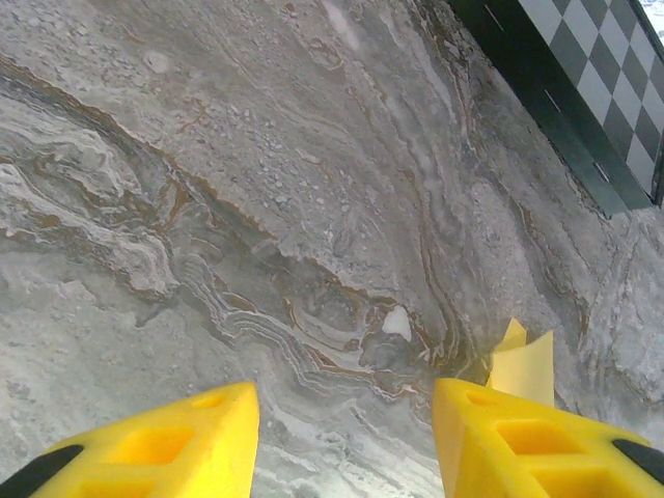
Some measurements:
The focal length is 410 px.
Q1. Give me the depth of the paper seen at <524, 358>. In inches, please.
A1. 11.3 inches

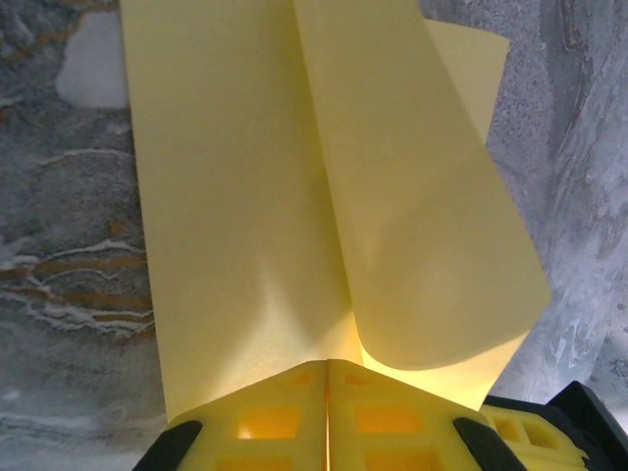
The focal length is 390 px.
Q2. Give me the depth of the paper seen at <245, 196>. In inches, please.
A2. 2.7 inches

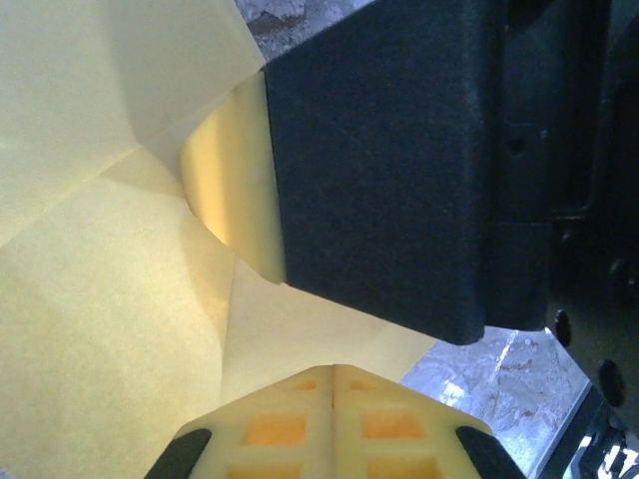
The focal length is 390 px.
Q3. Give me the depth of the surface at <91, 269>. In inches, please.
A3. 3.3 inches

